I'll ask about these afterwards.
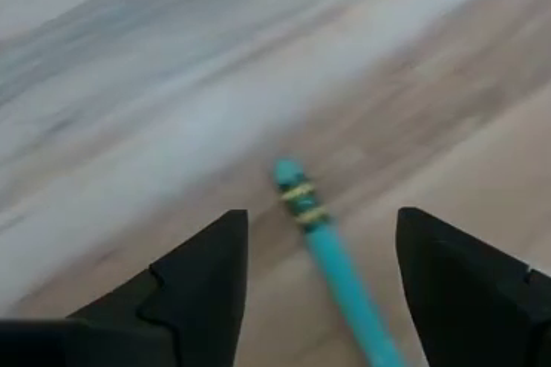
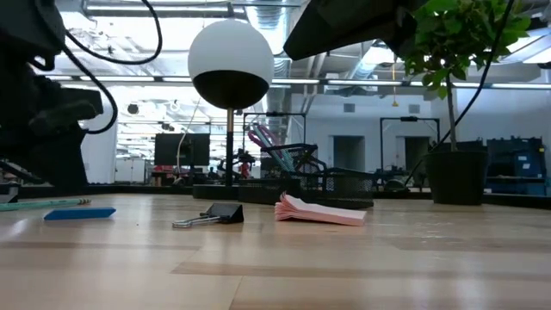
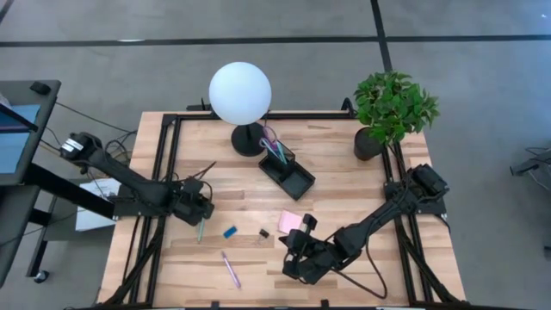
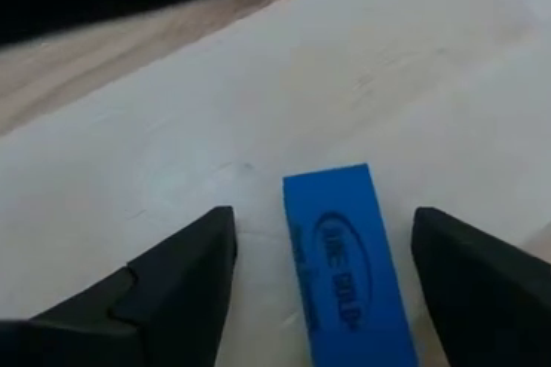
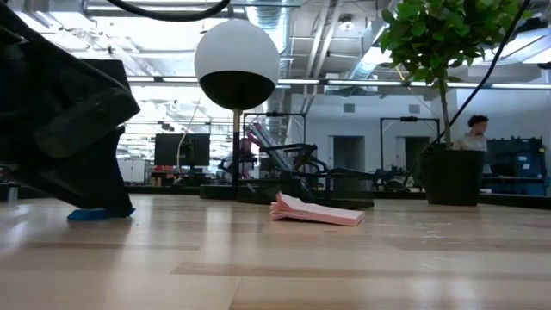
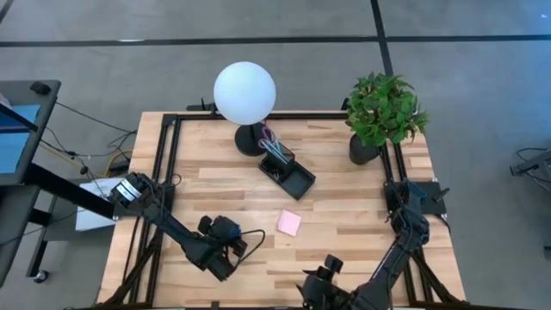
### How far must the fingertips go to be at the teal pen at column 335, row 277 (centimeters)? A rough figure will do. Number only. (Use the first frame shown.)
2

